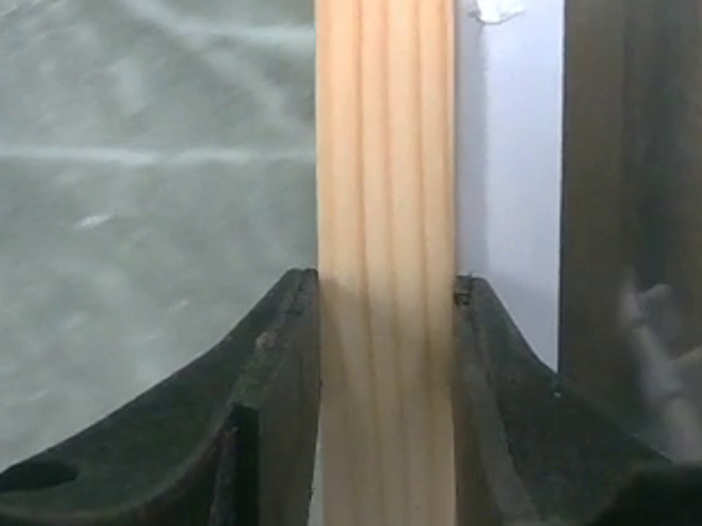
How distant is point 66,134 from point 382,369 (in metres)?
0.07

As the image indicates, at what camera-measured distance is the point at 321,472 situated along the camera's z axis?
15.4cm

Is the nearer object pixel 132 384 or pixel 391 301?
pixel 391 301

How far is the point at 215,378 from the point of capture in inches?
4.03

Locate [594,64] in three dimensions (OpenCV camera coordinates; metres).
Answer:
(0.037, -0.030, 0.145)

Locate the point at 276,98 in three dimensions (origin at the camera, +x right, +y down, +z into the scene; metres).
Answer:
(-0.012, -0.027, 0.158)

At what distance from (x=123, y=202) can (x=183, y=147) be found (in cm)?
1.4

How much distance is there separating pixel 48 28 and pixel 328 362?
0.232 feet

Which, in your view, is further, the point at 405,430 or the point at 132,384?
the point at 132,384

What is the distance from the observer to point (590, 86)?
0.15 metres

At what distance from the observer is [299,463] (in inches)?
4.86

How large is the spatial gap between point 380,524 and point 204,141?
0.07 meters

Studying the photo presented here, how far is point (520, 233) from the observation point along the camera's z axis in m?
0.15

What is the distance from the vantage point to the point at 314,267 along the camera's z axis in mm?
164

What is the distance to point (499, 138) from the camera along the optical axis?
0.15 m

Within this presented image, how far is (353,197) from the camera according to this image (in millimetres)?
140

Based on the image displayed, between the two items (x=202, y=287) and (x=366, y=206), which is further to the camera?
(x=202, y=287)

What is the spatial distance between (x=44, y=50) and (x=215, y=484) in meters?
0.10

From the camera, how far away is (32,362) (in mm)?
172

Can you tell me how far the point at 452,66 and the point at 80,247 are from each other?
0.07 metres

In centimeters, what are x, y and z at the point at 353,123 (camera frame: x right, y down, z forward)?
(0.0, -2.0, 13.8)
